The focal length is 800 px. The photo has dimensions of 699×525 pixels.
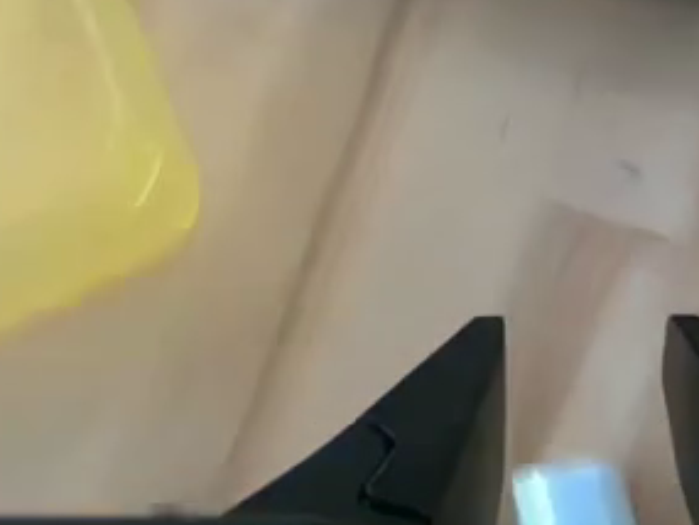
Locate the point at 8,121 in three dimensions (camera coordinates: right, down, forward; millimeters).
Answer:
(-101, -43, 263)

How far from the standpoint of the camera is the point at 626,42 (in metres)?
0.225

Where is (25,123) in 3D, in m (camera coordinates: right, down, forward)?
(-0.095, -0.043, 0.262)

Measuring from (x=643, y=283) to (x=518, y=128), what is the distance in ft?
0.190

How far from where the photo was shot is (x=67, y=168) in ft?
0.839

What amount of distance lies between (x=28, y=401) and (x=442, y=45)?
0.153m

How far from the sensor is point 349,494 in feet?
0.206

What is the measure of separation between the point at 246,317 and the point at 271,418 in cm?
2.9

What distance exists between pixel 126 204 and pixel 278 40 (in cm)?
6.6

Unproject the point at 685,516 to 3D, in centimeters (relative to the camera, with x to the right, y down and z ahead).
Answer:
(8.5, 6.6, 19.5)

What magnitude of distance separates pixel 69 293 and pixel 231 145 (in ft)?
0.200

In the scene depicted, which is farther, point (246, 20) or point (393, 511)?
point (246, 20)

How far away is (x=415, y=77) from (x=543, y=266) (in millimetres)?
70

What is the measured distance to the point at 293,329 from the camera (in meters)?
0.230

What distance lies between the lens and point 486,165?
227 mm

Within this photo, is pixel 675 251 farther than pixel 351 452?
Yes

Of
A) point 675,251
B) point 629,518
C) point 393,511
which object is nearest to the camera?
point 393,511

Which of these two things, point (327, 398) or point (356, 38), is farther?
point (356, 38)

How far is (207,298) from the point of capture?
23.7 cm

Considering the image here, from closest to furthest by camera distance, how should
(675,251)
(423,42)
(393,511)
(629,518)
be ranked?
(393,511) < (629,518) < (675,251) < (423,42)

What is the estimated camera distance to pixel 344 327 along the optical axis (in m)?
0.226

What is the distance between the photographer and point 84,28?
266 millimetres

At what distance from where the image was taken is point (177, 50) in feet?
0.846
